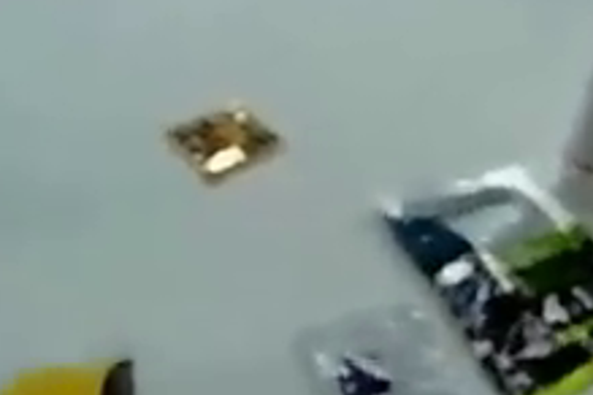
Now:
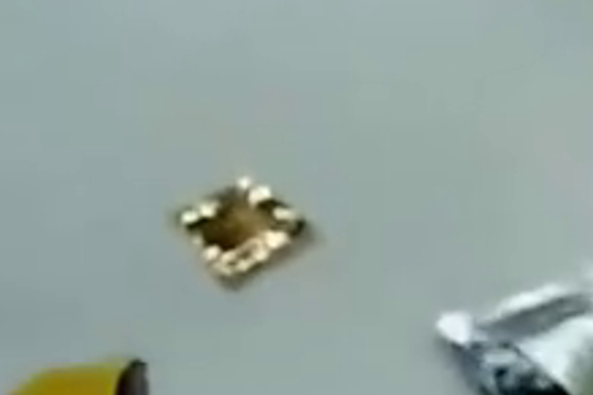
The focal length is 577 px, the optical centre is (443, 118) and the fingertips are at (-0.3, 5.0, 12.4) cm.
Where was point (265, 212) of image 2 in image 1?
[244, 128]
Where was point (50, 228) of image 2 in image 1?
[66, 150]
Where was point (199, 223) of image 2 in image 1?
[188, 136]
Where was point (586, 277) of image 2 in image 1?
[506, 173]
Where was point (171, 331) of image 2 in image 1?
[160, 220]
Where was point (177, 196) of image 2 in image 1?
[171, 118]
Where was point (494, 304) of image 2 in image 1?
[424, 189]
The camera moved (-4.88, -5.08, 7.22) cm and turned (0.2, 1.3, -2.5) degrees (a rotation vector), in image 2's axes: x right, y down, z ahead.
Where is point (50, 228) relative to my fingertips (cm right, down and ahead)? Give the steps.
Match in image 1: (66, 150)
Lens distortion: too large to triangulate
Depth: about 25.5 cm
Right of the camera: about -21.4 cm
Down from the camera: about 6.0 cm
From the fingertips = (right, down, depth) - fingertips = (-21.4, 6.0, 25.5) - (-0.3, 5.0, 12.4) = (-21.1, 1.0, 13.1) cm
If I closed now, would that point be between the fingertips? no
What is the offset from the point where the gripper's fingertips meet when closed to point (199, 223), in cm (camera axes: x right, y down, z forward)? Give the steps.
Match in image 1: (188, 136)
Lens distortion: too large to triangulate
Depth: about 29.2 cm
Right of the camera: about -13.4 cm
Down from the camera: about 5.7 cm
From the fingertips = (right, down, depth) - fingertips = (-13.4, 5.7, 29.2) - (-0.3, 5.0, 12.4) = (-13.1, 0.7, 16.8) cm
If I closed now, would that point be between the fingertips? no
